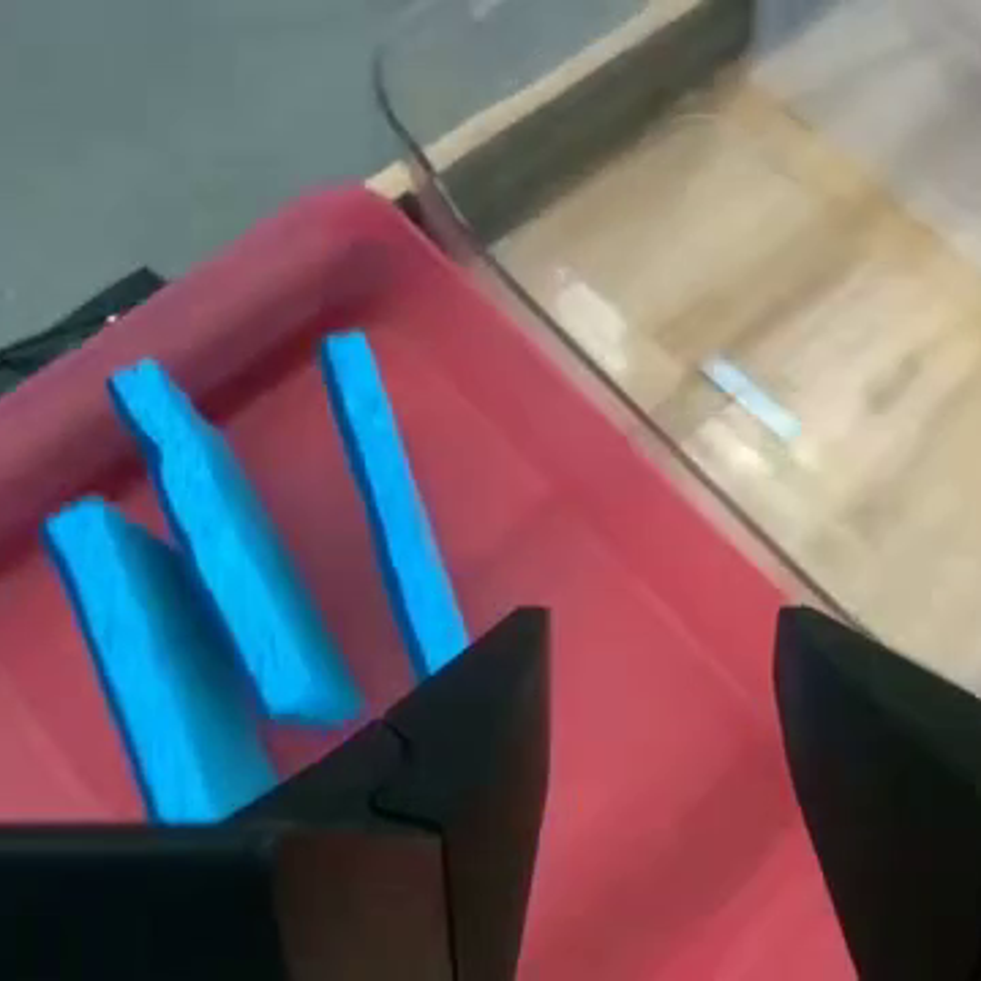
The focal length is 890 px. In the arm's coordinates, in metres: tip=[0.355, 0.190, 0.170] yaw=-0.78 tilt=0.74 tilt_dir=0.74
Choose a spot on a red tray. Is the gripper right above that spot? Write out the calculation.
Red tray: pixel (611, 685)
Going straight down, the gripper lands at: (602, 778)
Error right in the picture: about 0.003 m
Error up in the picture: about 0.028 m
Picture right, in the arm's axes = (cos(yaw), sin(yaw)) = (cos(-0.78), sin(-0.78)) = (0.711, -0.703)
Picture up, in the arm's axes = (-sin(yaw), cos(yaw)) = (0.703, 0.711)
Move = error right * picture right + error up * picture up = 0.003 * (0.711, -0.703) + 0.028 * (0.703, 0.711) = (0.022, 0.018) m
Target = tip + move = (0.355, 0.190) + (0.022, 0.018) = (0.377, 0.208) m
Length of the move = sqrt(0.022^2 + 0.018^2) = 0.028 m
Lined up (within 0.02 m)? 0.028 >= 0.02, so no
